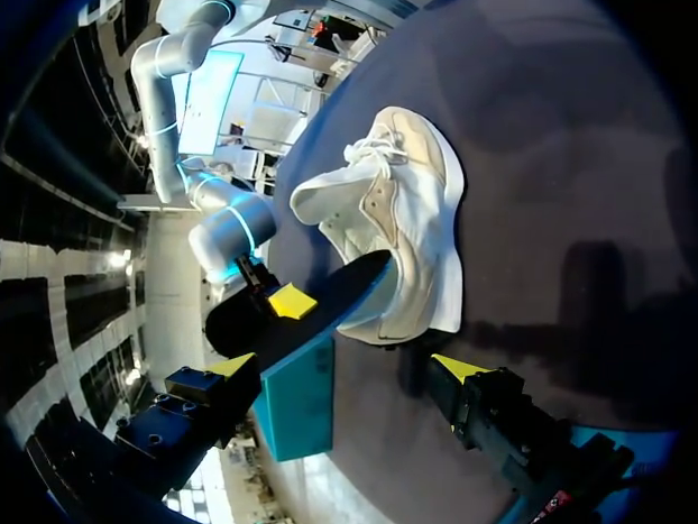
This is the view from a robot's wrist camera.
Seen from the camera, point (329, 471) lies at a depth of 202 cm.
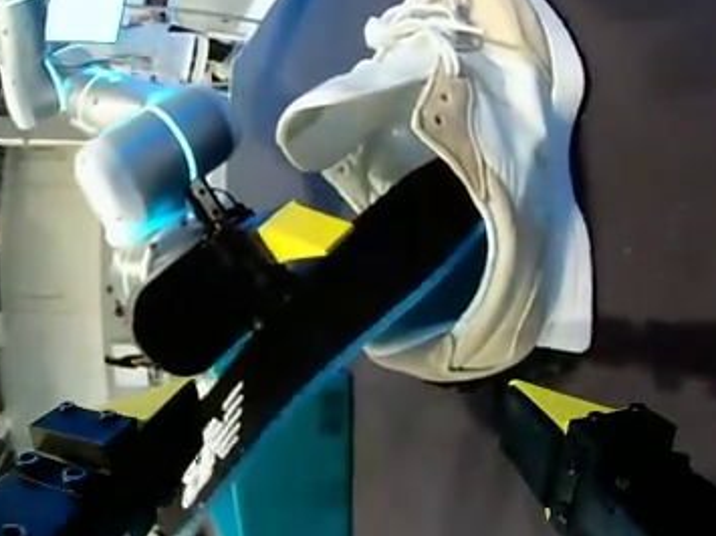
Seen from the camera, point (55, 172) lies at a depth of 577 cm.
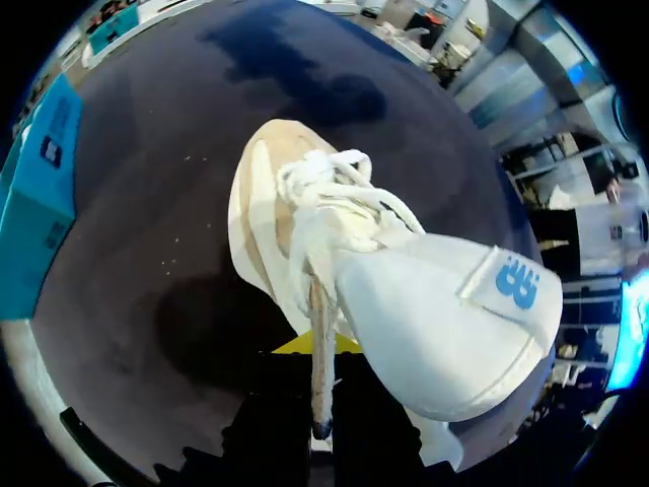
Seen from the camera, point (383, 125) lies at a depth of 24 cm.
